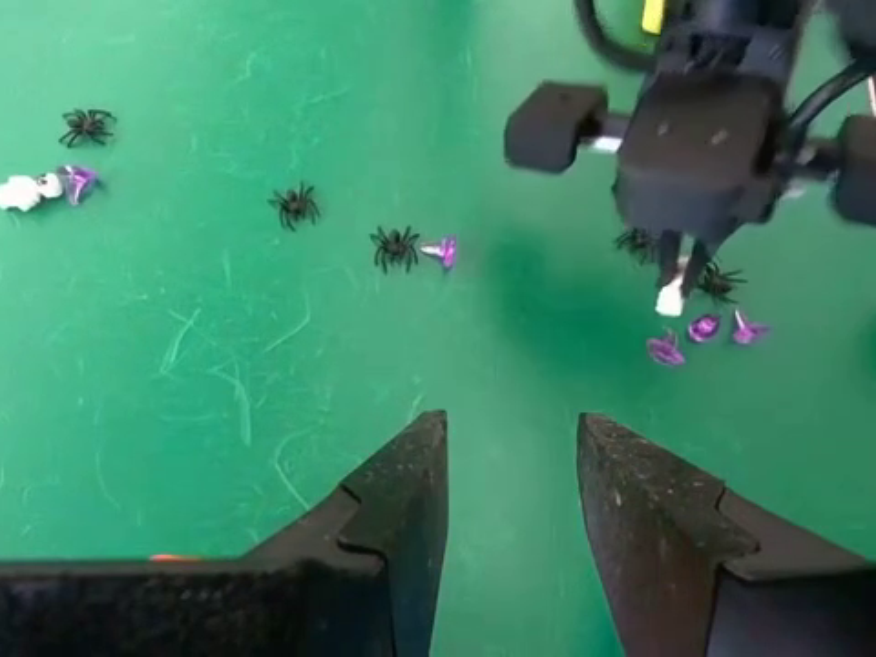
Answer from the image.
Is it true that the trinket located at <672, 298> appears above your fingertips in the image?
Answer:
Yes.
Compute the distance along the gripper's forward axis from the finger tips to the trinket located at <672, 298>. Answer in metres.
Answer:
The remaining forward travel before the fingers are even with the trinket located at <672, 298> is 0.229 m.
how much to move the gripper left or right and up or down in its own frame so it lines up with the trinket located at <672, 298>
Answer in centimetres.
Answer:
To line the gripper up with the trinket located at <672, 298> in its own frame, it should move 11.0 cm right and 4.1 cm down.
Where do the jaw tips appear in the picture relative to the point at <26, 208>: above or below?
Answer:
The jaw tips appear below the point at <26, 208> in the picture.
